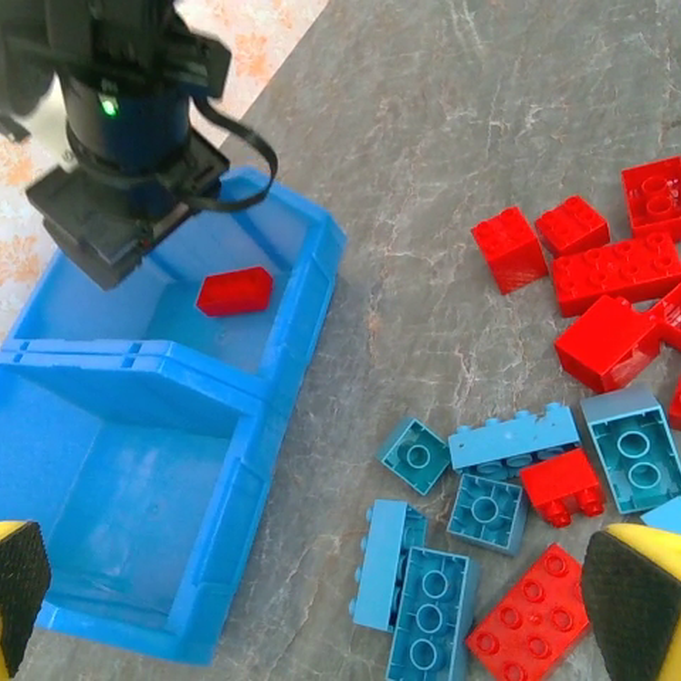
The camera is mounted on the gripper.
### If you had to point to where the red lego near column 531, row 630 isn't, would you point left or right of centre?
left

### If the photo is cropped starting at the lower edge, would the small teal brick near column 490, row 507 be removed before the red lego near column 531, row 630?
no

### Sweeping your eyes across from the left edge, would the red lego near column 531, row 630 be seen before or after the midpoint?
after

